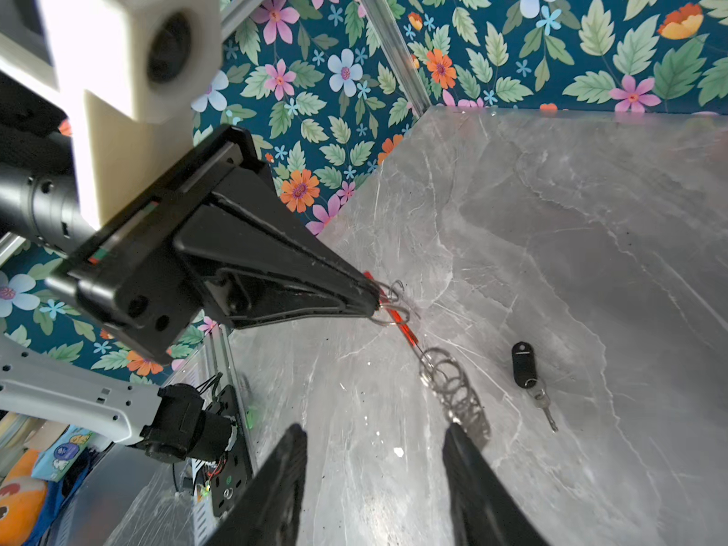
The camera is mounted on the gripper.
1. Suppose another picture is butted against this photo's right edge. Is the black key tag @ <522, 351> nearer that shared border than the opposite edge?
yes
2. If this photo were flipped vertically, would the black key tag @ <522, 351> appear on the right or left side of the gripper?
right
